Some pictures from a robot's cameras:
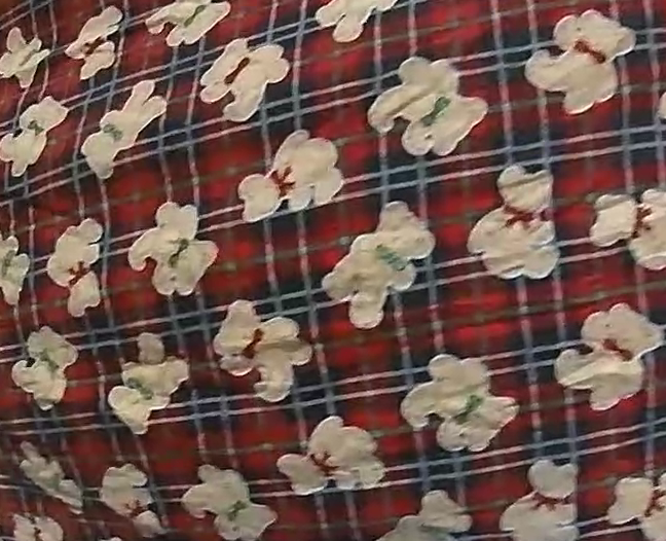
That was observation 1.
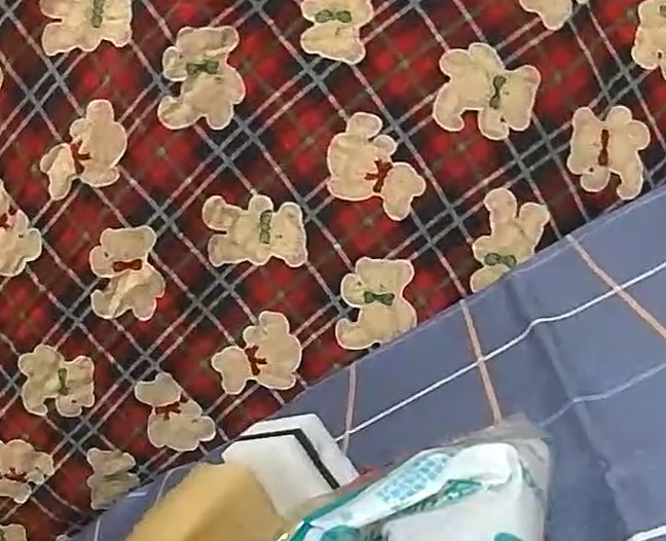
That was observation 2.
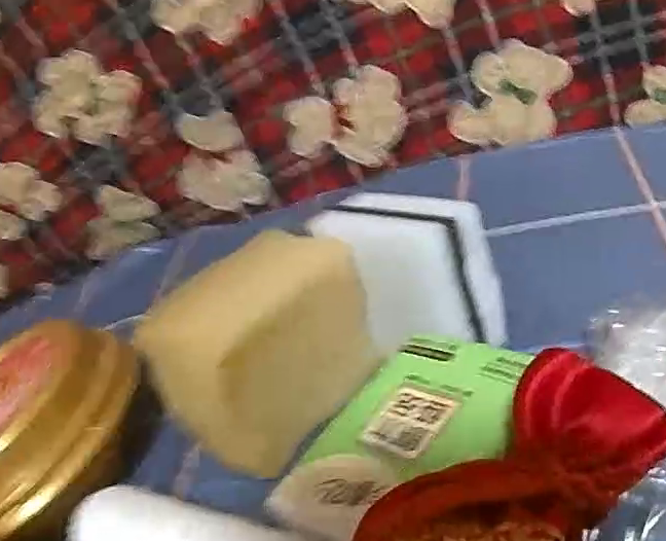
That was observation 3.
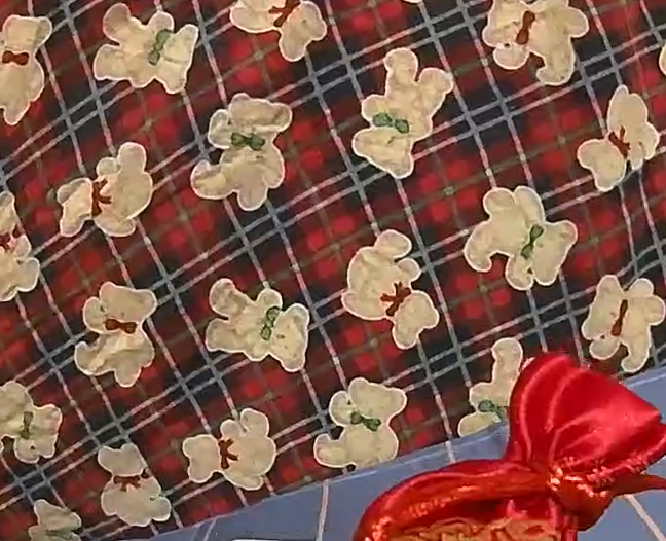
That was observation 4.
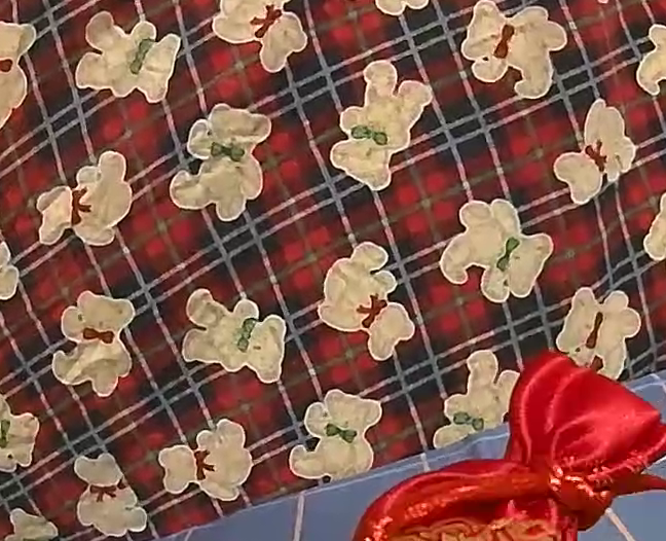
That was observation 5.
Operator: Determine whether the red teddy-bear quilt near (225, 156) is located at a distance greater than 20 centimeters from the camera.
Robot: Yes
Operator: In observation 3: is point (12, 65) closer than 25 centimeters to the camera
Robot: No
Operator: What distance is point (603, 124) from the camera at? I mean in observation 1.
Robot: 40.1 centimeters
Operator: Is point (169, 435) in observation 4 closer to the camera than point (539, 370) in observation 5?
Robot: No
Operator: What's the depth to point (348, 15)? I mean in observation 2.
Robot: 41.5 centimeters
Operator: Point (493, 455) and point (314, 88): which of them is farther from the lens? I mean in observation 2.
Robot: Point (314, 88)
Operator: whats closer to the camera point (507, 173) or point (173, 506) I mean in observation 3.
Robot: Point (173, 506)
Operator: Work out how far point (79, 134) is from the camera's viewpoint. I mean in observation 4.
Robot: 40.7 centimeters
